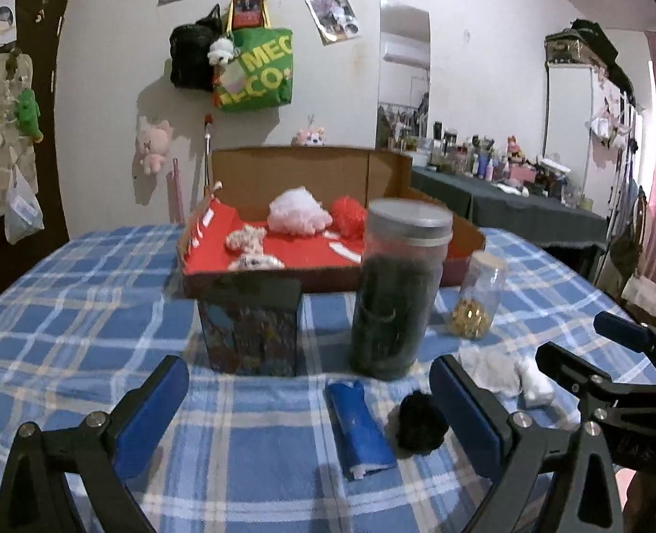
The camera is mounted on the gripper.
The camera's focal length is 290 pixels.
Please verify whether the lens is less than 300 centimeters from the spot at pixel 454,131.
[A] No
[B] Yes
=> [B]
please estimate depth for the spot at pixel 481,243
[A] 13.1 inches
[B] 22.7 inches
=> [A]
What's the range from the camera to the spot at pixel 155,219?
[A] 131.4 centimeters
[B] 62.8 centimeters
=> [A]
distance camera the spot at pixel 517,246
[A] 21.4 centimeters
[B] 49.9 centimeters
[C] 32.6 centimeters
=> [B]
